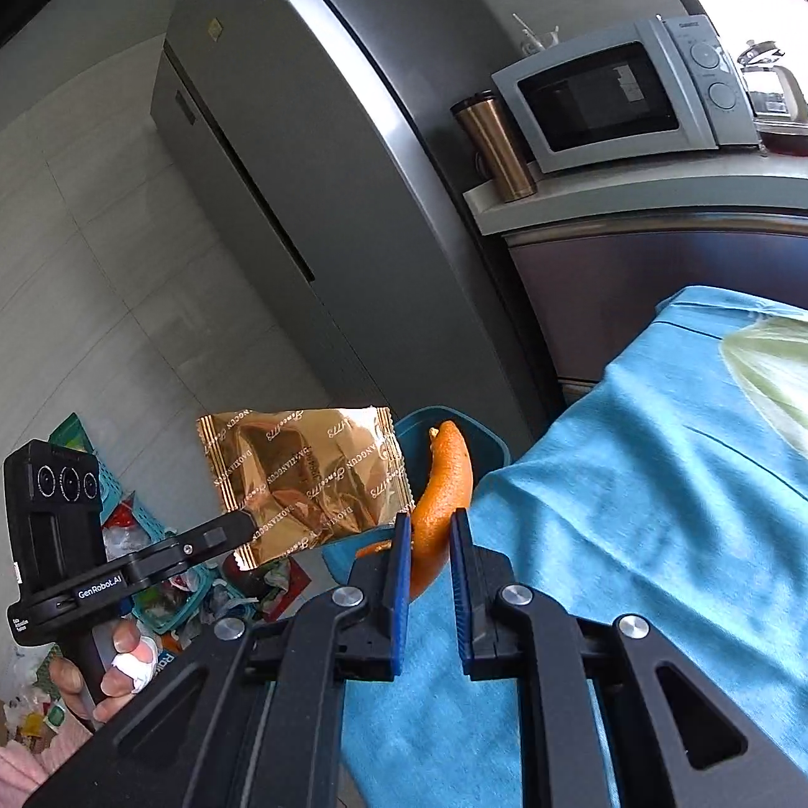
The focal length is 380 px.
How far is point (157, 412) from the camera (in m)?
1.096
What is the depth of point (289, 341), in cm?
136.0
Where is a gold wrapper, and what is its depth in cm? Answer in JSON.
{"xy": [316, 478], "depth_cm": 18.9}
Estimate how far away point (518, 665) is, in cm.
6.3
